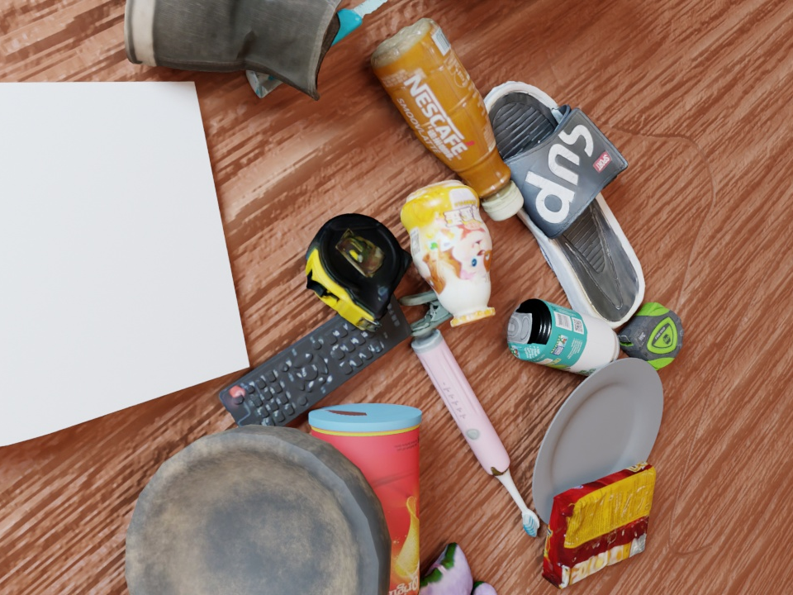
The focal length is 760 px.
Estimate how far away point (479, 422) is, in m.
0.632
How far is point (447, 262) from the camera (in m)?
0.551
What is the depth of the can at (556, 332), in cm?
67.8
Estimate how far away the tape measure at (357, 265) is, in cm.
54.3
